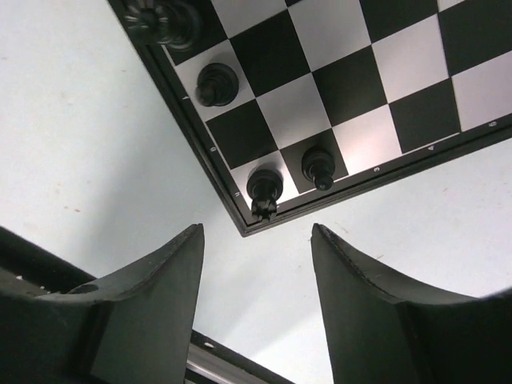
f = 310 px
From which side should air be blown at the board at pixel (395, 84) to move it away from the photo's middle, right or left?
left
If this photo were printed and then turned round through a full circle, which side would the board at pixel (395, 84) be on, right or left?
right
